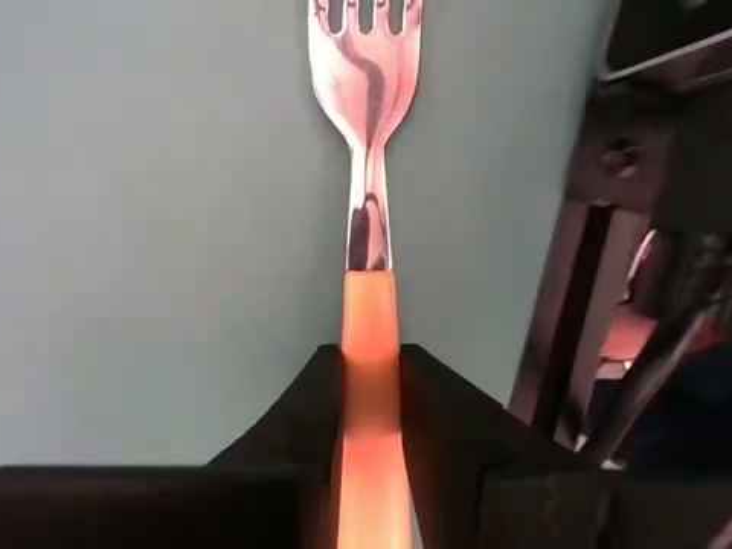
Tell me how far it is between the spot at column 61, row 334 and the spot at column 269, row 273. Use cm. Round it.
Around 5 centimeters.
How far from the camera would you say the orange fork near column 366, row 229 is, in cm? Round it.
Around 11 centimeters.
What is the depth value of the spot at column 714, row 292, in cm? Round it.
Around 9 centimeters.
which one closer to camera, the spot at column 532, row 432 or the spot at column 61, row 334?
The spot at column 532, row 432.
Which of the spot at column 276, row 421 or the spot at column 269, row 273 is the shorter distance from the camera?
The spot at column 276, row 421.
